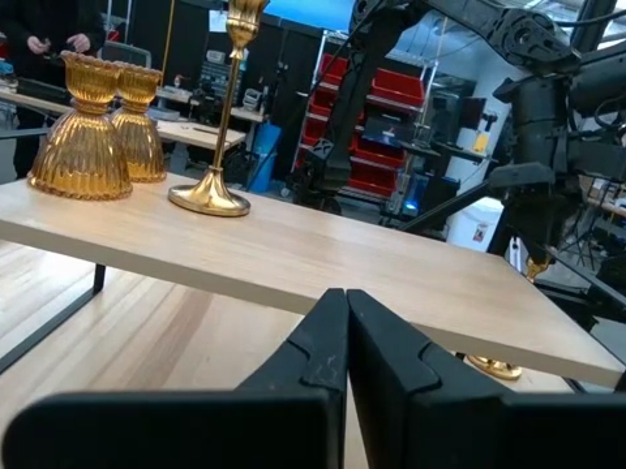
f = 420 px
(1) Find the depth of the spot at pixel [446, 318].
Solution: Around 9.8 in.
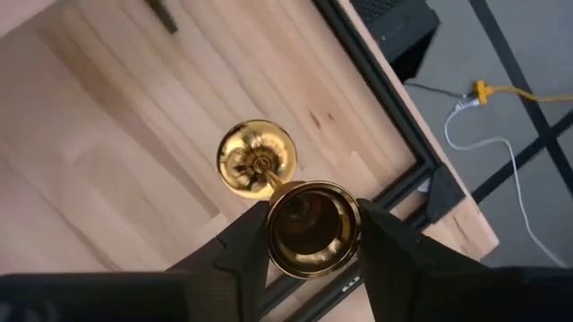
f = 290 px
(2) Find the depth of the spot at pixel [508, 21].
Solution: Around 52.5 in.
